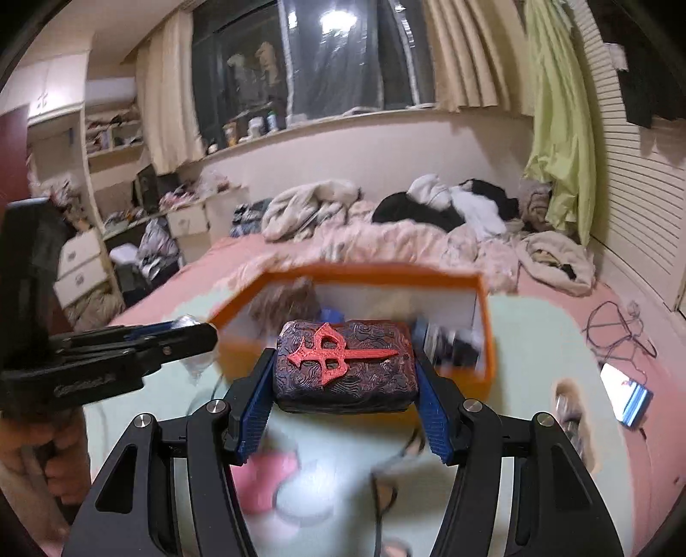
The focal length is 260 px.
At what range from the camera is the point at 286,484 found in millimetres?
145

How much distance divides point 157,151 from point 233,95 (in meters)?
0.672

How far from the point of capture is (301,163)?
4.488 ft

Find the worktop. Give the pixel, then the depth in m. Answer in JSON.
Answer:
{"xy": [536, 339], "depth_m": 0.222}

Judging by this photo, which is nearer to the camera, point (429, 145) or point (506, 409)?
point (506, 409)

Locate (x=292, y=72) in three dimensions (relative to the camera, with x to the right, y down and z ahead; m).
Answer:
(-0.286, -1.278, 1.177)

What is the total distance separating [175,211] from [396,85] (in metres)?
1.442

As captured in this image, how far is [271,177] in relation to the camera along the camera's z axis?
145.9cm

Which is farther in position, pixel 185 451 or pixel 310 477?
pixel 310 477

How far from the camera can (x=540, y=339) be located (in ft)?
0.722

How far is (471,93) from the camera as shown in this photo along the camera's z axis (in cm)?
82.8

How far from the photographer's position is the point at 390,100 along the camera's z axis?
1.112m

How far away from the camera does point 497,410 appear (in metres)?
0.169

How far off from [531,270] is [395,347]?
2.616 ft

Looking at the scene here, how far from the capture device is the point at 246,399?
0.079 meters

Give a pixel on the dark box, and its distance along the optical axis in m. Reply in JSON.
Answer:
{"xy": [345, 366], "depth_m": 0.100}

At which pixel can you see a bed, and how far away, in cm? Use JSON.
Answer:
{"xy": [386, 244], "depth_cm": 60.1}

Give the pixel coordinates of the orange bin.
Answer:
[487, 339]

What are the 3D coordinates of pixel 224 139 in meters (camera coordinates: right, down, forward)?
(-0.808, -1.024, 1.500)

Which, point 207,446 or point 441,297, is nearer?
point 207,446

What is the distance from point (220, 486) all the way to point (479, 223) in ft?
3.521
